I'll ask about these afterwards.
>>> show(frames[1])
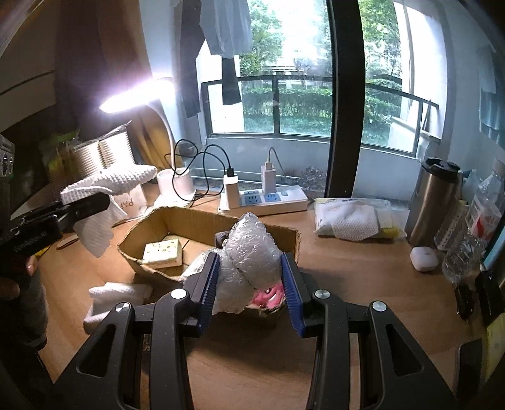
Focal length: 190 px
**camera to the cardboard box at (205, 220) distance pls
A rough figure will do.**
about 32 centimeters

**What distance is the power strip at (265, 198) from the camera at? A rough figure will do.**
about 42 centimeters

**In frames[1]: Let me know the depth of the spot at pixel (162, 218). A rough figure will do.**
about 35 centimeters

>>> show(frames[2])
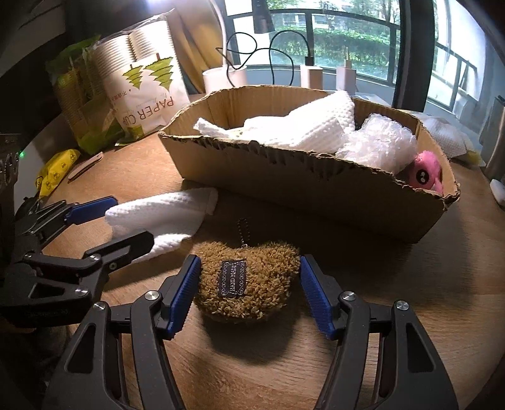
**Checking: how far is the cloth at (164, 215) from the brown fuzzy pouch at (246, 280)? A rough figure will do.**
about 9 centimeters

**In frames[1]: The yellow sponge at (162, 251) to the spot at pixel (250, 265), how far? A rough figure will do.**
about 23 centimeters

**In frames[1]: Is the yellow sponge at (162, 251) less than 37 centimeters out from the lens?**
yep

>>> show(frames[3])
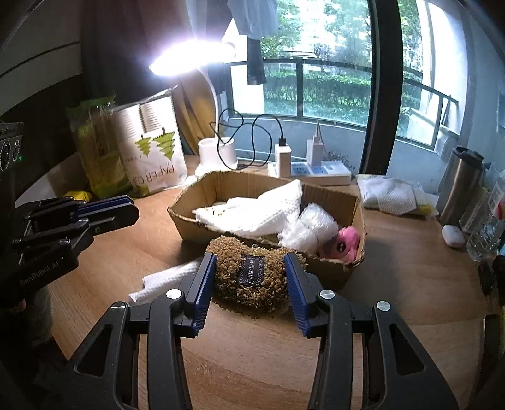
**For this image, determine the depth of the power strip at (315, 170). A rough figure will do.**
about 41 centimeters

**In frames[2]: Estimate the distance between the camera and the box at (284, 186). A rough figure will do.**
about 14 centimeters

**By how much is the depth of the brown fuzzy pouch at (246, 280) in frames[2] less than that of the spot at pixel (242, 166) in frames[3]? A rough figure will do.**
38 centimeters

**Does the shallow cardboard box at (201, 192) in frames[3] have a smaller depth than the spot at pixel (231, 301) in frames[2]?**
nope

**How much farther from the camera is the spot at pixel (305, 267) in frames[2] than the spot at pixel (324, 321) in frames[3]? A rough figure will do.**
4 centimeters

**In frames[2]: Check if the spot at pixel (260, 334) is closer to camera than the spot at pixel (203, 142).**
yep

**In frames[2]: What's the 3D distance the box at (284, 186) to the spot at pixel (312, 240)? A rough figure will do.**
about 5 centimeters

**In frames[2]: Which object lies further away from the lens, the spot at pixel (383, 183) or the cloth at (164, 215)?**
the cloth at (164, 215)

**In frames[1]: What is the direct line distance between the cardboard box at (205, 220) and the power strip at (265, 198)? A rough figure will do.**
about 15 centimeters

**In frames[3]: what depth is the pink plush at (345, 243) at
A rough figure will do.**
about 21 centimeters

